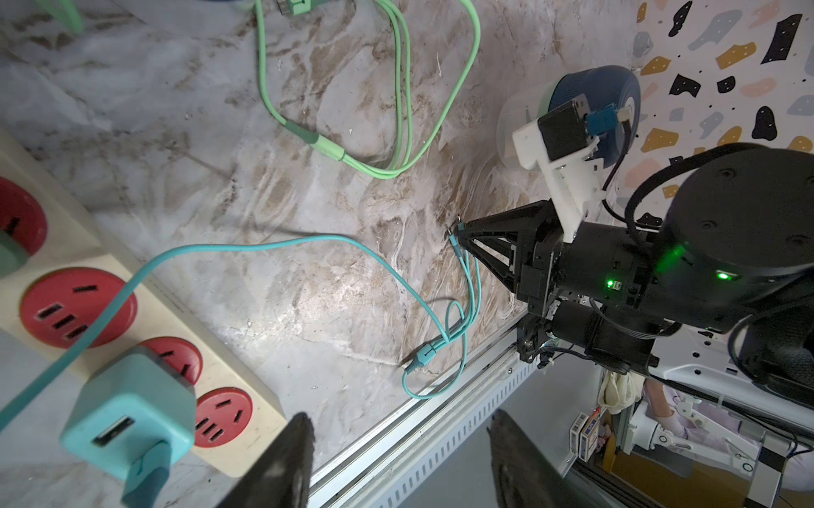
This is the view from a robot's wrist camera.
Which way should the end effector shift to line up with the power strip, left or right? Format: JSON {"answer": "left"}
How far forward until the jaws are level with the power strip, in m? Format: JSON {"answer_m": 0.055}
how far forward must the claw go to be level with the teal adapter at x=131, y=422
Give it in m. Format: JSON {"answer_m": 0.013}
